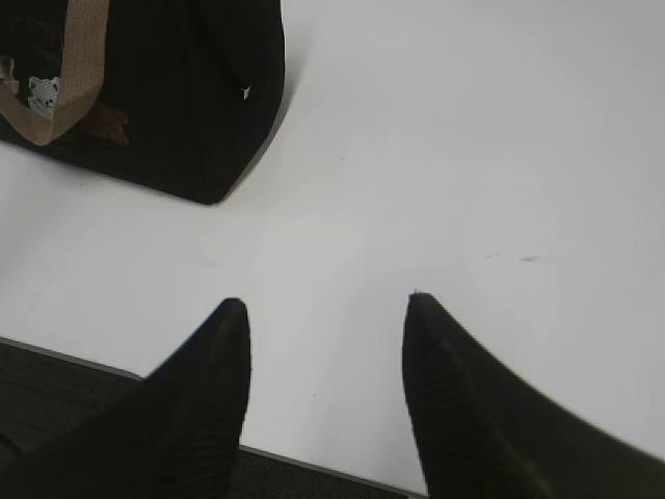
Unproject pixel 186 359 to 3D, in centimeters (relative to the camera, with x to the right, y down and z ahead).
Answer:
(-2.6, 2.2, 8.8)

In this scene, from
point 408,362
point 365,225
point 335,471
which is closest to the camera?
point 408,362

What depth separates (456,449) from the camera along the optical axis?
8.2cm

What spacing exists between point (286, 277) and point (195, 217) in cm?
8.8

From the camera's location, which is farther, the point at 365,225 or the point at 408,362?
the point at 365,225

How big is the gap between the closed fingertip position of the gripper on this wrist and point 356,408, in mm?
225

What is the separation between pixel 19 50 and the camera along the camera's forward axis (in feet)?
1.100

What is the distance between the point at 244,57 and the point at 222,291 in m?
0.167

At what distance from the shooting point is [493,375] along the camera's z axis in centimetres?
8.4

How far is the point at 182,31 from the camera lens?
303 millimetres

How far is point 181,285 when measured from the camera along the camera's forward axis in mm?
366

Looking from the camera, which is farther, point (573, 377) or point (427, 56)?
point (427, 56)

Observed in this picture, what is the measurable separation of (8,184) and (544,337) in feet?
1.380

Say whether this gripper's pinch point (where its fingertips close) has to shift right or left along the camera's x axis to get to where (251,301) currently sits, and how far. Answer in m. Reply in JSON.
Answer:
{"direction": "left", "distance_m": 0.058}

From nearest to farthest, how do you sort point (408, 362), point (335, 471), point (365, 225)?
point (408, 362), point (335, 471), point (365, 225)

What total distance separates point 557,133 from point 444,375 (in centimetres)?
42.8

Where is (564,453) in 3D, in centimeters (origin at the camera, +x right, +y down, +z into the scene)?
(2.8, 2.7, 6.3)

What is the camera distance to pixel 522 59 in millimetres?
510

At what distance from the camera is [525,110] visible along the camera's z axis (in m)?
0.474

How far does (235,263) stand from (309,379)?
102 mm

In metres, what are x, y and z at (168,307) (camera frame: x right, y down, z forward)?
(-0.116, 0.053, 0.357)

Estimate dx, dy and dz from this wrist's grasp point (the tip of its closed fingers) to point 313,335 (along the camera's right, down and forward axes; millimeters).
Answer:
(-14, 47, 231)

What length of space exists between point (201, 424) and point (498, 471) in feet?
0.138

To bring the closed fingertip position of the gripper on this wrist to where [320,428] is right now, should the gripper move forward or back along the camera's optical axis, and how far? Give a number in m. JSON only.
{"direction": "forward", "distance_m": 0.199}

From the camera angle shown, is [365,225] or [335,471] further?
[365,225]

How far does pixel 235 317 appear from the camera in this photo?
10.4 centimetres

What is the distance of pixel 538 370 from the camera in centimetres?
34.6
